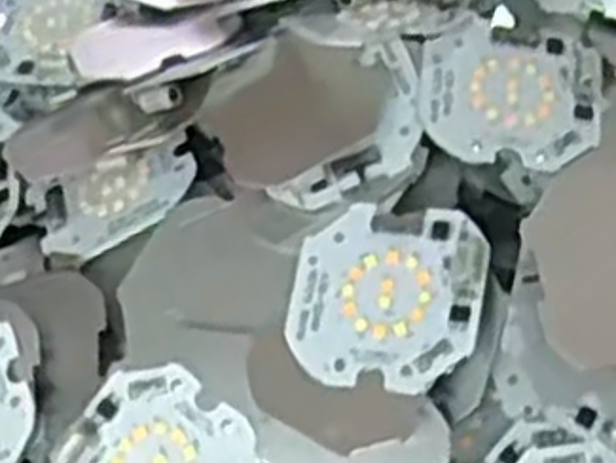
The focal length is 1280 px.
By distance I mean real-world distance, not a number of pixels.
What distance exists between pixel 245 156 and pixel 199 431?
71mm

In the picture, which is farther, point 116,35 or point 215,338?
point 116,35

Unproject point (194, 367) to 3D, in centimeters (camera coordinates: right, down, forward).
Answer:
(-2.8, 3.4, 32.4)

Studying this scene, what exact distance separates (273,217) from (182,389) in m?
0.05

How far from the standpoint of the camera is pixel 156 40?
37.1 cm

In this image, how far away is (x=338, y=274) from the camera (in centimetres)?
32.0

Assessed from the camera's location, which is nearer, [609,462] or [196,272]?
[609,462]

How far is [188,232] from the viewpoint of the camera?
13.57 inches

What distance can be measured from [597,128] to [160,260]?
120 mm

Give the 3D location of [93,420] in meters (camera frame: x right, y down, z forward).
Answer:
(-0.053, 0.047, 0.329)

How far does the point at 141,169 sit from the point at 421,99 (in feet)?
0.28

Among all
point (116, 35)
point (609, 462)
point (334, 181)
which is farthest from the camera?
point (116, 35)

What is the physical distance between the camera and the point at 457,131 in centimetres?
32.2

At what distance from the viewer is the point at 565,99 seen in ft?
1.08

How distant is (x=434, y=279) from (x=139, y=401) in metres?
0.08

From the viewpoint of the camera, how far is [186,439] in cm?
32.1

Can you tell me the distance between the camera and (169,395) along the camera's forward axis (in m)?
0.32

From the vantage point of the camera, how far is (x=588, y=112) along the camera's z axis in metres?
0.33

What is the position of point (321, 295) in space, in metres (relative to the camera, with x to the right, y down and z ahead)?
(0.003, 0.016, 0.319)

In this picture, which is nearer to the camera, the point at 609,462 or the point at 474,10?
the point at 609,462

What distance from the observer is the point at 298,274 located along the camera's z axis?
324 mm

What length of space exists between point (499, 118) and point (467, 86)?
12 millimetres

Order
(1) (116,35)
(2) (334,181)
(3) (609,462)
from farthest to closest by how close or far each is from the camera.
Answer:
(1) (116,35)
(2) (334,181)
(3) (609,462)
